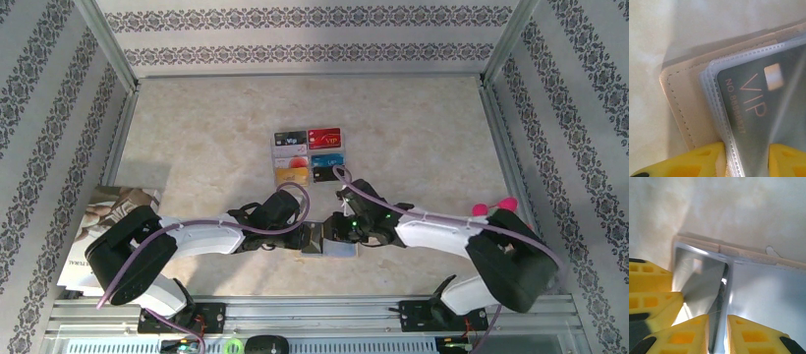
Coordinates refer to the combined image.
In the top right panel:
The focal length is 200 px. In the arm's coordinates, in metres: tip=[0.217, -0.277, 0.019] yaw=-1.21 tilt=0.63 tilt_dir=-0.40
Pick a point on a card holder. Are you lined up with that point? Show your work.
Card holder: at (679, 104)
Spot straight below the gripper: (746, 153)
Offset right in the image ≈ -0.029 m
Offset up in the image ≈ 0.024 m
Image right, in the arm's axes = (cos(yaw), sin(yaw)) = (cos(-1.21), sin(-1.21)) = (0.353, -0.936)
Image up, in the arm's axes = (-sin(yaw), cos(yaw)) = (0.936, 0.353)
Move = offset right · image right + offset up · image up = -0.029 · (0.353, -0.936) + 0.024 · (0.936, 0.353) = (0.012, 0.036) m
Target = tip + move = (0.217, -0.277) + (0.012, 0.036) = (0.229, -0.241) m
Distance to move = √(0.012² + 0.036²) = 0.038 m
Lined up (within 0.02 m)? 0.038 ≥ 0.02, so no
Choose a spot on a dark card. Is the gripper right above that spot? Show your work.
Dark card: at (752, 108)
Spot straight below the gripper: (746, 153)
Offset right in the image ≈ 0.002 m
Offset up in the image ≈ 0.022 m
Image right, in the arm's axes = (cos(yaw), sin(yaw)) = (cos(-1.21), sin(-1.21)) = (0.353, -0.936)
Image up, in the arm's axes = (-sin(yaw), cos(yaw)) = (0.936, 0.353)
Move = offset right · image right + offset up · image up = 0.002 · (0.353, -0.936) + 0.022 · (0.936, 0.353) = (0.021, 0.006) m
Target = tip + move = (0.217, -0.277) + (0.021, 0.006) = (0.238, -0.271) m
Distance to move = √(0.021² + 0.006²) = 0.022 m
Lined up (within 0.02 m)? 0.022 ≥ 0.02, so no
